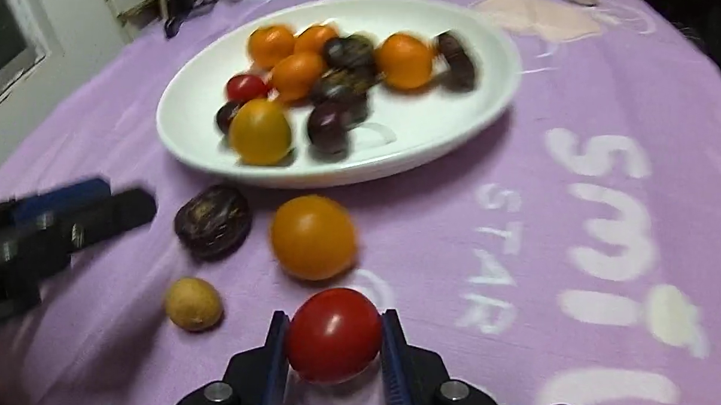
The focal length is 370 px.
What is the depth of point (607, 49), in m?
0.264
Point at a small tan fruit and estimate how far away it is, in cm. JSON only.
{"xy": [193, 304], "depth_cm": 14.4}
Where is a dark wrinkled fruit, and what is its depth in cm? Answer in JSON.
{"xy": [213, 221], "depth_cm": 17.2}
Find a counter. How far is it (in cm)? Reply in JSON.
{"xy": [642, 107], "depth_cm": 20.3}
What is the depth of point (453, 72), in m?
0.217
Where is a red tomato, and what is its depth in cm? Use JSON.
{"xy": [334, 336], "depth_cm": 10.4}
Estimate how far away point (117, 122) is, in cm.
30.6
